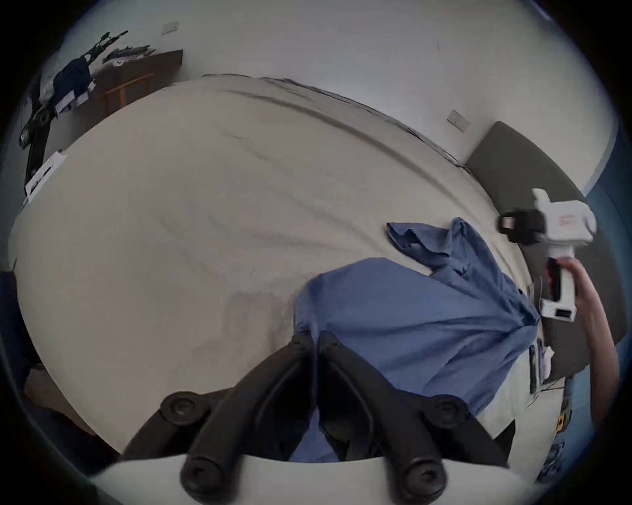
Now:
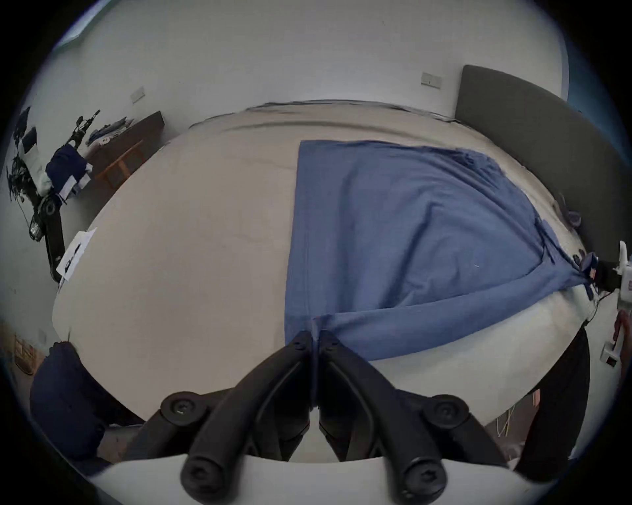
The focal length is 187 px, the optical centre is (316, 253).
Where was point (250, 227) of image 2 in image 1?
[175, 213]
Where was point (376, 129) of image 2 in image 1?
[377, 144]
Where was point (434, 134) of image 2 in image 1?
[436, 173]
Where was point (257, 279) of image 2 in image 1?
[154, 281]
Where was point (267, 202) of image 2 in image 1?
[207, 188]
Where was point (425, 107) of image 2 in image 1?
[440, 143]
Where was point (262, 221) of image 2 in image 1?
[189, 209]
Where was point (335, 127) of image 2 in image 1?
[335, 127]
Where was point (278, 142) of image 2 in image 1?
[265, 121]
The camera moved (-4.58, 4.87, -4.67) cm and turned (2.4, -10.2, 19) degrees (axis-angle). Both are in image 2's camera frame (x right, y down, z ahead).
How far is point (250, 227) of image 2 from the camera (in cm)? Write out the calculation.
In image 1: (175, 213)
Lens distortion: too large to triangulate
Estimated depth ~ 25.3 cm
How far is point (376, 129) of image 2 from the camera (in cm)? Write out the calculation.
In image 1: (377, 144)
Lens distortion: too large to triangulate
Estimated depth ~ 50.3 cm
